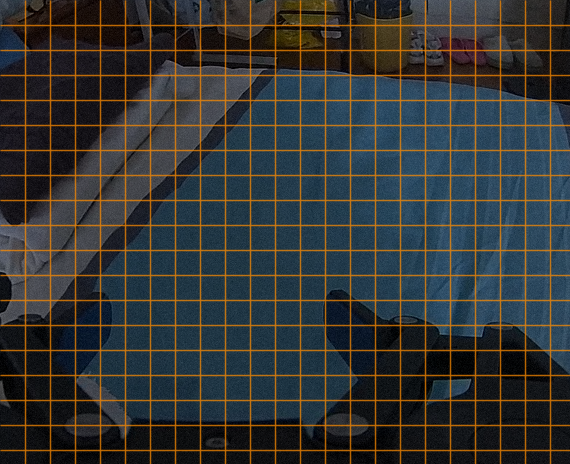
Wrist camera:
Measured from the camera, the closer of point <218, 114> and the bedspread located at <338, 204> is the bedspread located at <338, 204>.
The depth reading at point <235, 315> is 0.385 meters.
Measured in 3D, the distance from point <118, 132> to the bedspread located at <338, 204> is 0.285 meters.
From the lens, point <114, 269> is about 0.432 meters away.
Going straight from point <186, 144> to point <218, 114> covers 0.084 meters.
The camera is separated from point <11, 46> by 0.609 meters.
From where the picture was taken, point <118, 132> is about 0.509 meters away.
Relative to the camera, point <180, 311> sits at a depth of 0.392 meters.
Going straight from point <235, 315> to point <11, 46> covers 0.629 meters.
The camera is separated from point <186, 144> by 0.586 meters.
